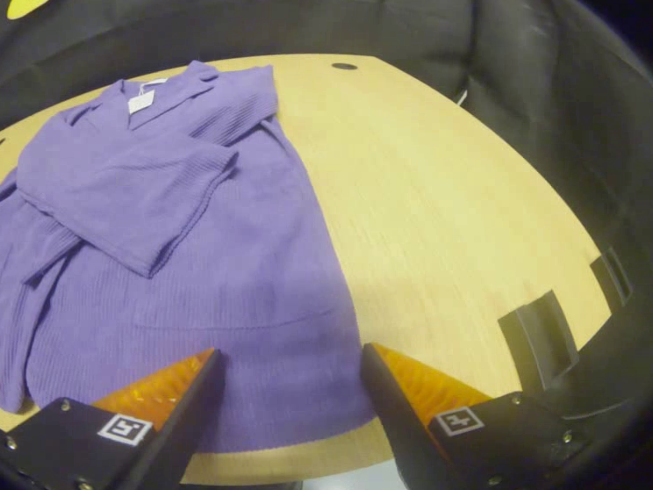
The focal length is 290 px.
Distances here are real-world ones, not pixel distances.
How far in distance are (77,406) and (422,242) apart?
0.222 m

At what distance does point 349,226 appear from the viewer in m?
0.201

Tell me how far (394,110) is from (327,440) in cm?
41.0

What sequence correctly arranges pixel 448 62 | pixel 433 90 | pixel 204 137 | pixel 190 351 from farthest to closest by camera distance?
1. pixel 448 62
2. pixel 433 90
3. pixel 204 137
4. pixel 190 351

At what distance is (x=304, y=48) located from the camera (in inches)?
20.90

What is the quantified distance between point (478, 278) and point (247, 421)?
18.1 cm

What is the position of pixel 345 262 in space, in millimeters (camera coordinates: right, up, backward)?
(12, -13, -182)

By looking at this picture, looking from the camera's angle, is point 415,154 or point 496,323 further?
point 415,154

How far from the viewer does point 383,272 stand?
0.591 ft

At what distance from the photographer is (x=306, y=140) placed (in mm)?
267

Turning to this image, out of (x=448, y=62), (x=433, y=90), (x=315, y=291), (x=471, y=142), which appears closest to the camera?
(x=315, y=291)

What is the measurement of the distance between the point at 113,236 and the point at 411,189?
0.239 metres

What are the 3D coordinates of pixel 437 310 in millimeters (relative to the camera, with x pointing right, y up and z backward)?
(72, -47, -166)

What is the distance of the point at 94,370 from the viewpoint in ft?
0.343

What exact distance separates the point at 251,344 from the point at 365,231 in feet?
0.381

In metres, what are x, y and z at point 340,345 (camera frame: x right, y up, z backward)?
(0.009, -0.062, -0.145)

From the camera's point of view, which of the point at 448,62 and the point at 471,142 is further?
the point at 448,62

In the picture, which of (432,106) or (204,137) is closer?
(204,137)

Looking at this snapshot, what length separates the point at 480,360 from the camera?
0.146 metres

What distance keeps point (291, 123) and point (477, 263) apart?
0.810 ft

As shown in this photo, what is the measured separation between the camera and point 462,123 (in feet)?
1.159

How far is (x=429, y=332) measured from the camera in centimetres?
15.7

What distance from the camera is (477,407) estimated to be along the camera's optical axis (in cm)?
7.0
